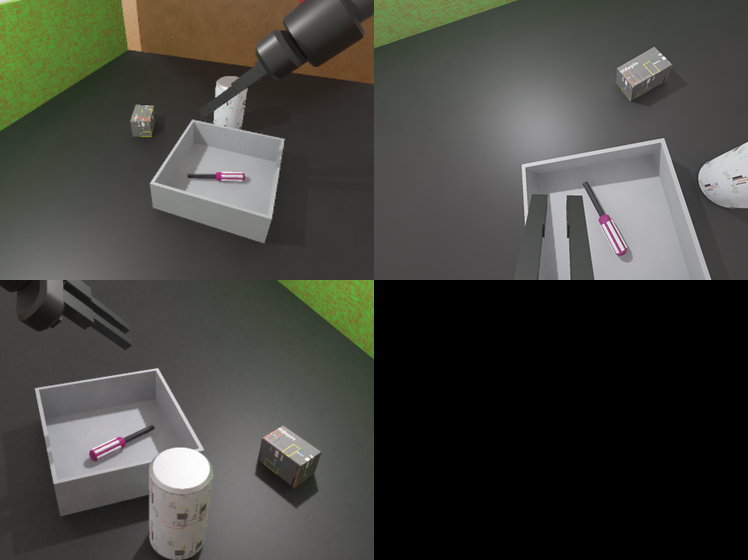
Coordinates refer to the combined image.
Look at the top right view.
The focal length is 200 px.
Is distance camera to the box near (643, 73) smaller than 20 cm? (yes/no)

no

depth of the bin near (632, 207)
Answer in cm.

28.9 cm, roughly.

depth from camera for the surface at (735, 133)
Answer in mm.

About 293 mm.

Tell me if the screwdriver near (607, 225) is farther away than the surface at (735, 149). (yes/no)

yes

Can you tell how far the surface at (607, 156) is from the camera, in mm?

288 mm or so.

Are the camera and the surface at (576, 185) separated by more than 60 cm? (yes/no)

no

